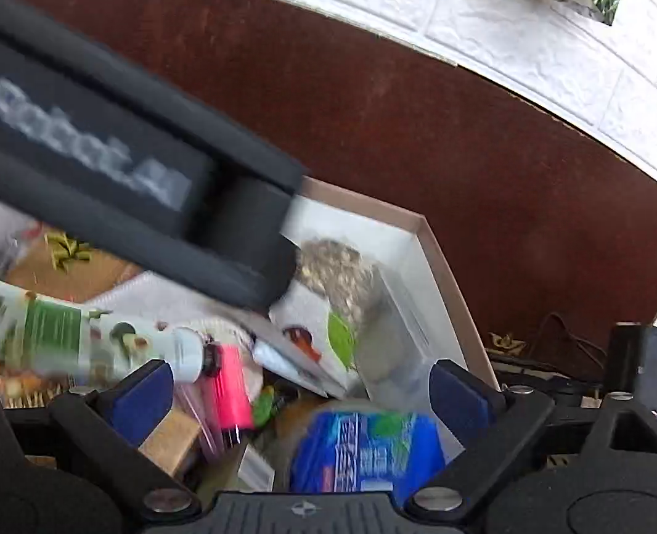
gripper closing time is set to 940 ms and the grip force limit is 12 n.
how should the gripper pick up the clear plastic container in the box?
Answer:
gently, with a light squeeze
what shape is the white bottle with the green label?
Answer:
it's long and rounded, roughly like a cylinder.
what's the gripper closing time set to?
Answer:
940 ms
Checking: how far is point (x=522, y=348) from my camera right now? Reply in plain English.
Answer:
Seen from the camera, point (x=522, y=348) lies at a depth of 44.1 centimeters.
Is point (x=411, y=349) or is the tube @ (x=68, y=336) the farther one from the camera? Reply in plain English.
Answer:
Ranking point (x=411, y=349) and the tube @ (x=68, y=336) by depth, the farther comes out as point (x=411, y=349).
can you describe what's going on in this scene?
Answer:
a black gripper is held over a light-coloured box crammed with mixed items, including a blue package, a bright pink object and a clear plastic container. the box sits on a dark reddish-brown surface, and there's a white brick-patterned area at the top right. another dark arm-like part with white lettering reaches in from the left.
